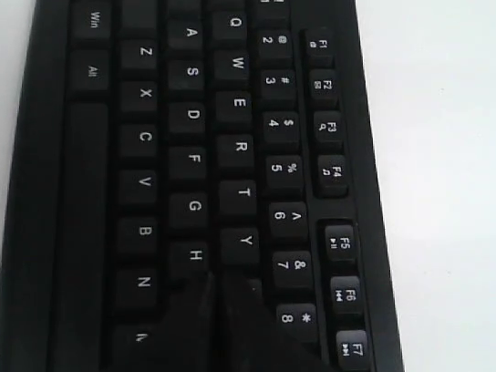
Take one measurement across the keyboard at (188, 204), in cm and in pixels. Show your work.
True size ≈ 14.4 cm
Edge pixels: (6, 220), (378, 189)
Size in pixels = √((378 - 6)² + (220 - 189)²) = 373 px
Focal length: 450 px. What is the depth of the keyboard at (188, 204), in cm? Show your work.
Depth = focal length · true size / size in pixels = 450 · 14.4 / 373 = 17.4 cm
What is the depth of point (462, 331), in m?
0.189
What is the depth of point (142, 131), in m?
0.176
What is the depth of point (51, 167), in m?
0.174
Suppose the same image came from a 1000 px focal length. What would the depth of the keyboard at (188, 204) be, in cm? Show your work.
Depth = focal length · true size / size in pixels = 1000 · 14.4 / 373 = 38.6 cm
